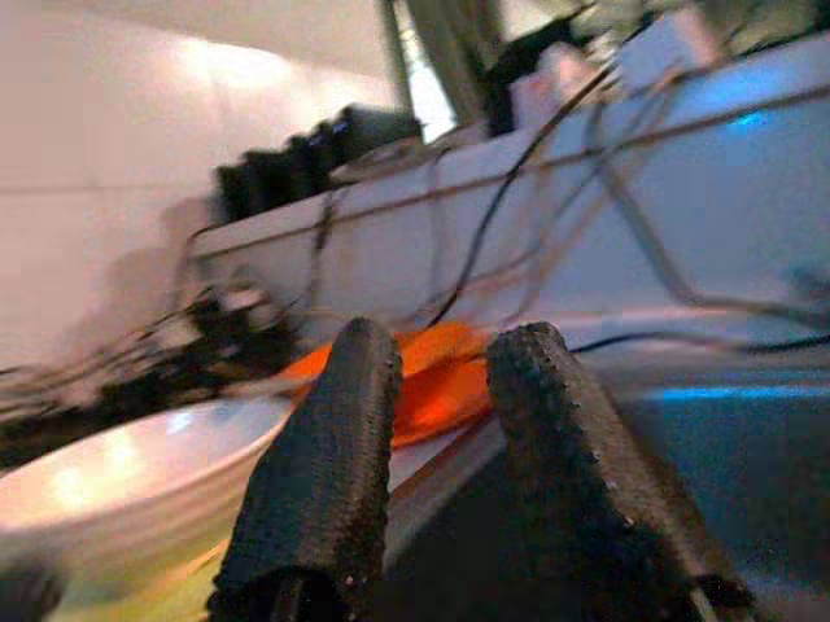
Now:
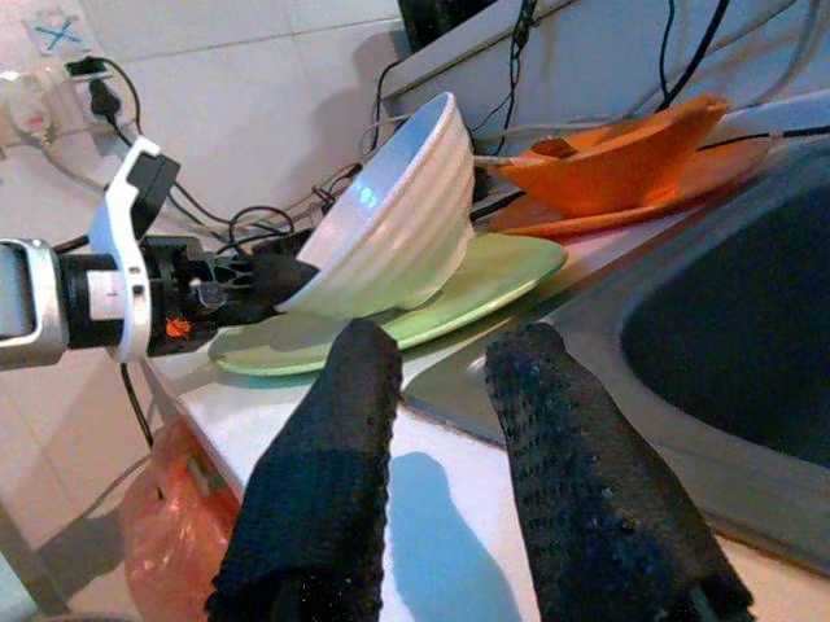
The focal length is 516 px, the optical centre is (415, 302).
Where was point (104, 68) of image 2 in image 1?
out of view
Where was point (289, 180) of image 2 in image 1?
[68, 337]
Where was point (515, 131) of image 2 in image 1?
[317, 314]
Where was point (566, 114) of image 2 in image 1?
[362, 305]
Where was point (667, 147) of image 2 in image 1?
[433, 378]
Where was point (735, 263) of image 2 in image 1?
[487, 491]
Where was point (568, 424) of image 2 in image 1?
on the gripper
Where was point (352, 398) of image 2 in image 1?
on the gripper
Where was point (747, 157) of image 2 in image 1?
hidden
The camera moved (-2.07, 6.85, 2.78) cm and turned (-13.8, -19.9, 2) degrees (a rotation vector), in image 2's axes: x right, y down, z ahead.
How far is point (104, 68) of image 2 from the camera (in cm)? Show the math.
Match in image 1: out of view, so can't triangulate
Depth ≈ 64.6 cm
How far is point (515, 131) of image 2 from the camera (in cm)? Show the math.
Match in image 1: (317, 314)
Lens distortion: small
With the camera's turn undone = (317, 314) rotated by (13.8, 19.9, -2) degrees = (497, 187)
Parallax in y = 187 - 131 = 56 px
Pixels from centre = 187 - 302 = -115 px
Depth = (focal length · move down - pixels from centre · move ahead) / parallax = (516 · 6.85 - (-115) · 2.78) / 56 = (3534.6 - (-319.7)) / 56 = 3854.3 / 56 = 68.8 cm
